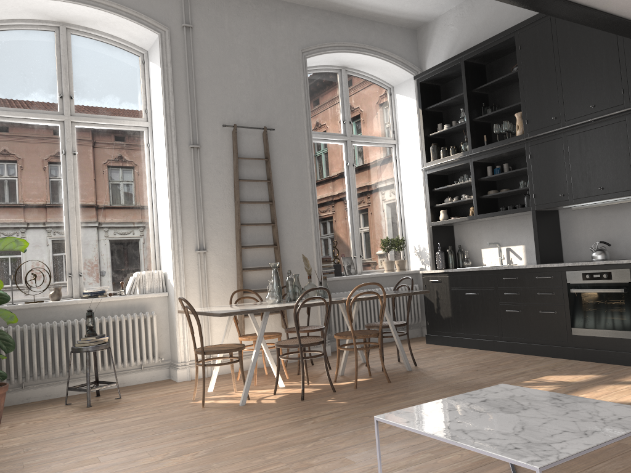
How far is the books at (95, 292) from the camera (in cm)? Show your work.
Opposite edges: (82, 294), (105, 292)
Real span ≈ 24.1 cm
Apparent span = sqrt((105 - 82)^2 + (294 - 292)^2) = 23 px
Focal length ≈ 550 px
Depth = focal length * real span / apparent span = 550 * 24.1 / 23 = 576.3 cm
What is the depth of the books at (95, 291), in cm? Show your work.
Opposite edges: (82, 292), (106, 290)
Real span ≈ 24.6 cm
Apparent span = sqrt((106 - 82)^2 + (292 - 290)^2) = 24 px
Depth = focal length * real span / apparent span = 550 * 24.6 / 24 = 563.8 cm
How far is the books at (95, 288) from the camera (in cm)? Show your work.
Opposite edges: (83, 289), (109, 288)
Real span ≈ 27.4 cm
Apparent span = sqrt((109 - 83)^2 + (289 - 288)^2) = 26 px
Depth = focal length * real span / apparent span = 550 * 27.4 / 26 = 579.6 cm
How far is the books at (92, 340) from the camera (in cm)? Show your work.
Opposite edges: (76, 342), (109, 338)
Real span ≈ 31.0 cm
Apparent span = sqrt((109 - 76)^2 + (342 - 338)^2) = 33 px
Depth = focal length * real span / apparent span = 550 * 31.0 / 33 = 516.7 cm
